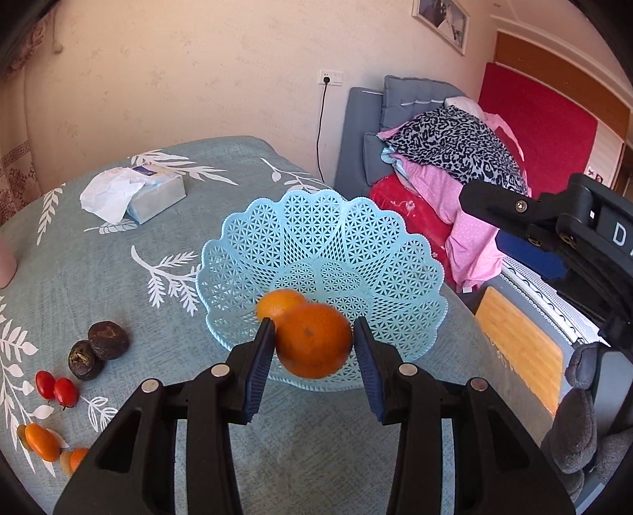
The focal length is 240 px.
true distance the smaller orange at pixel (277, 303) to the big orange at pixel (315, 341): 9.5cm
the blue basket at pixel (400, 253) camera depth: 24.8cm
the big orange at pixel (315, 341) depth from viewpoint: 10.0cm
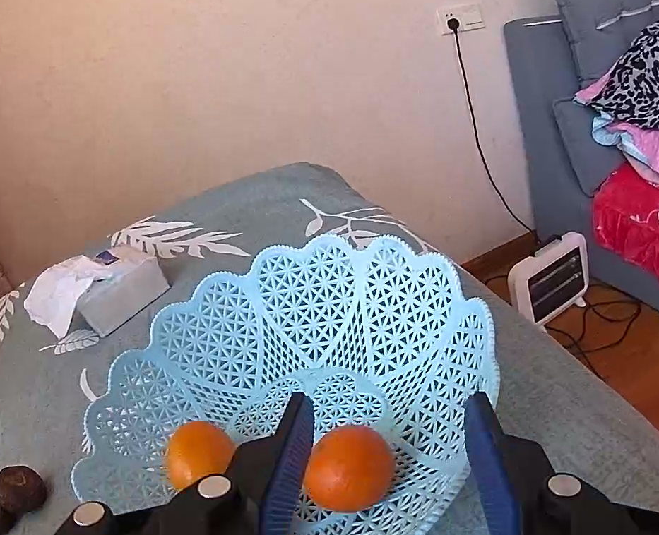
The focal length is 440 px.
true distance the basket at pixel (306, 298) to the small heater at pixel (556, 274): 113.4cm
point (347, 157) camera depth: 123.4cm
the small heater at pixel (556, 274) depth from viewpoint: 116.9cm
